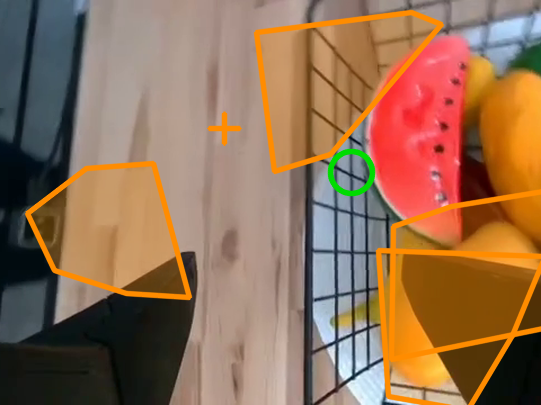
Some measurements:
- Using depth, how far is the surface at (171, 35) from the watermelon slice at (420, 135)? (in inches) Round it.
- 13 inches
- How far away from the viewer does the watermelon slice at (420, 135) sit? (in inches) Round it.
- 10 inches
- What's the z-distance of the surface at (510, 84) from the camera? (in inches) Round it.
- 9 inches
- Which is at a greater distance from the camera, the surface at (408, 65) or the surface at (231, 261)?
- the surface at (231, 261)
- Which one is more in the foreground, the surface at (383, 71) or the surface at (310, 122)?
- the surface at (310, 122)
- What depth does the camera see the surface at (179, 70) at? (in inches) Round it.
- 17 inches
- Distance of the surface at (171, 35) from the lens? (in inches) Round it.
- 17 inches
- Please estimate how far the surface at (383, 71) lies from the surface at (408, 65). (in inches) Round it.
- 4 inches
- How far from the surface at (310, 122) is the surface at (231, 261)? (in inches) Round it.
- 8 inches
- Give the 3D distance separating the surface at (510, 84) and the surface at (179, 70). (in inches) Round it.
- 13 inches
